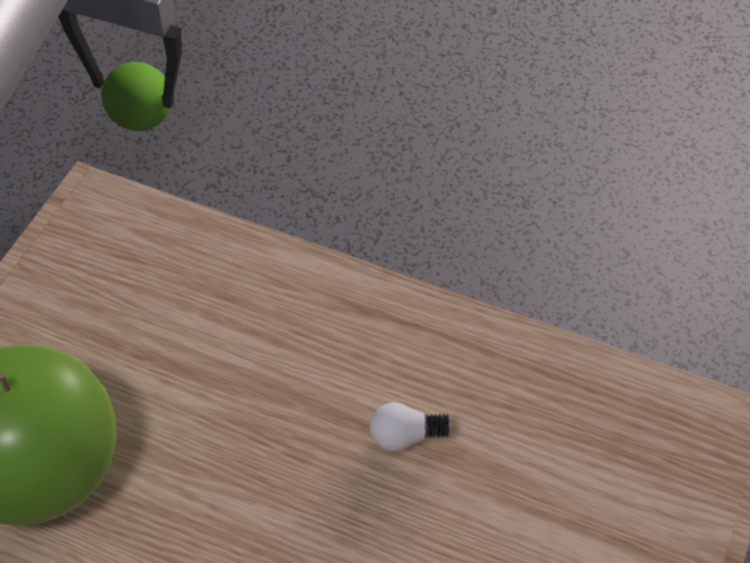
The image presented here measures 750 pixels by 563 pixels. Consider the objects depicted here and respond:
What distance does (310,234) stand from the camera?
1.559m

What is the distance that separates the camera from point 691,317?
1.493 meters

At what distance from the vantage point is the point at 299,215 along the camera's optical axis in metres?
1.576

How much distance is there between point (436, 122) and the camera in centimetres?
167.3

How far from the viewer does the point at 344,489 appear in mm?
599

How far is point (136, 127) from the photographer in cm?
146.1

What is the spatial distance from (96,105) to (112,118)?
0.233 metres

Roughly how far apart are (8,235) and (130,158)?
7.11 inches

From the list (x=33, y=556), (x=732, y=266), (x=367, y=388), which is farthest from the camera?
(x=732, y=266)

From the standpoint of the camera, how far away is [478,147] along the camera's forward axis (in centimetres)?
164.7

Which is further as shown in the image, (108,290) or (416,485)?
(108,290)

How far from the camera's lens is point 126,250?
2.236 feet

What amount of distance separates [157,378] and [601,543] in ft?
0.731

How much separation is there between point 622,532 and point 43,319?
0.979ft

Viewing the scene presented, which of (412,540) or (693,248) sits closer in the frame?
(412,540)

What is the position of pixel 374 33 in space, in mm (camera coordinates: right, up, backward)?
(-1, 334, -1772)

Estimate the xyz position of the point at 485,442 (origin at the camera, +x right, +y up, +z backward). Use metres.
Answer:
(0.052, -0.075, -0.615)

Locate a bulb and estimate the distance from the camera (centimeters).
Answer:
[406, 426], 59.7 centimeters
